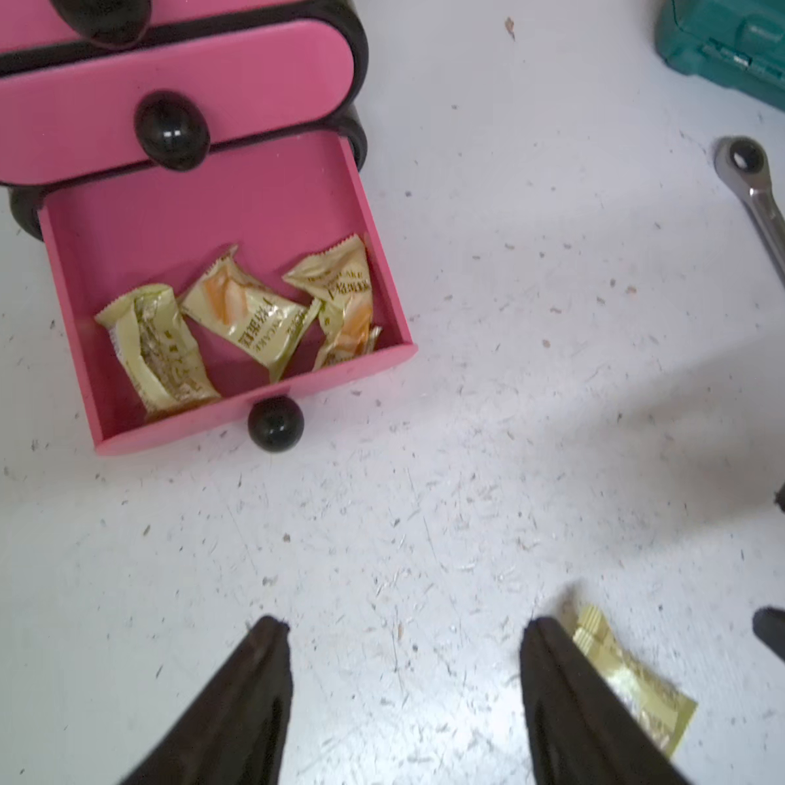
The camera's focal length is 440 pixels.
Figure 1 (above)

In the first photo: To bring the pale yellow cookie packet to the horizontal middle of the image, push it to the right.
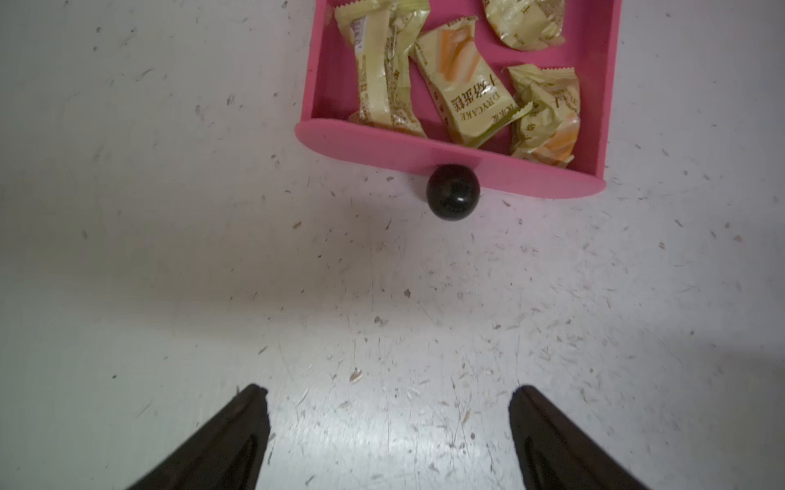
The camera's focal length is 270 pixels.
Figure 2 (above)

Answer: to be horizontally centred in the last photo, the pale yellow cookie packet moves left.
